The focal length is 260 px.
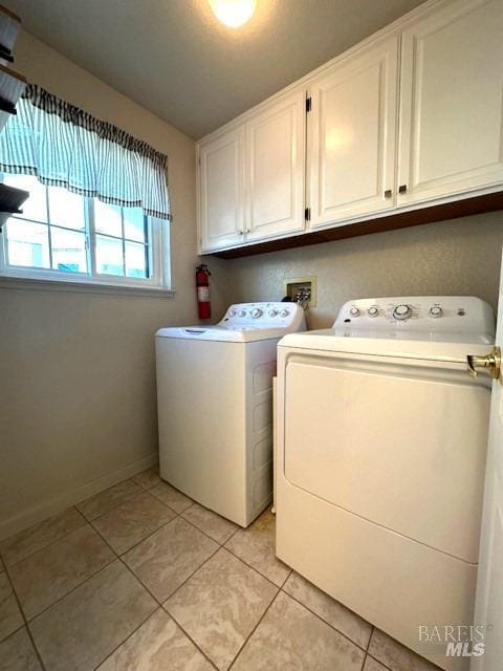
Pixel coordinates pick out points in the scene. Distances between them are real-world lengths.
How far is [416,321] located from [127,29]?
1.96m

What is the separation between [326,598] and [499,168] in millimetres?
1826

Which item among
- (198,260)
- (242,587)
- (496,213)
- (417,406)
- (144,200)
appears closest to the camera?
(417,406)

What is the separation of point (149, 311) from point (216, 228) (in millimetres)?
795

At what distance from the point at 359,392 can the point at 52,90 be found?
2070 mm

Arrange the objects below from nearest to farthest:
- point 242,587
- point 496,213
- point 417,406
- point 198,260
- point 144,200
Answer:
point 417,406 → point 242,587 → point 496,213 → point 144,200 → point 198,260

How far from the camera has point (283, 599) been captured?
101 centimetres

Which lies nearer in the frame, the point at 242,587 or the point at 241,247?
the point at 242,587

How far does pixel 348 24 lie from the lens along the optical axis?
1199 millimetres

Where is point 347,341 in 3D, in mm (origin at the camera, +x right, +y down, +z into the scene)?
(325, 20, 878)

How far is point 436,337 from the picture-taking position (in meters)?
0.98

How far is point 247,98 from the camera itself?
5.27 feet

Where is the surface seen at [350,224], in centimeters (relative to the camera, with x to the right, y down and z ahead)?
(55, -61, 143)

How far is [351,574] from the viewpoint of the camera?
0.94 meters

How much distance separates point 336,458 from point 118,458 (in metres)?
1.46

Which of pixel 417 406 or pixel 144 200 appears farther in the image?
pixel 144 200

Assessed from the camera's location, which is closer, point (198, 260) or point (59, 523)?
point (59, 523)

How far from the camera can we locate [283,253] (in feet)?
6.58

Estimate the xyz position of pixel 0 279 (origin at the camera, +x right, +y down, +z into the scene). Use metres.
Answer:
(-1.18, -0.26, 1.22)

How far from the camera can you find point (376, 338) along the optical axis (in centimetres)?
87

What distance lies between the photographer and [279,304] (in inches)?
68.8

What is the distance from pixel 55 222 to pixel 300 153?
1452 millimetres

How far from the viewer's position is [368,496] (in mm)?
874
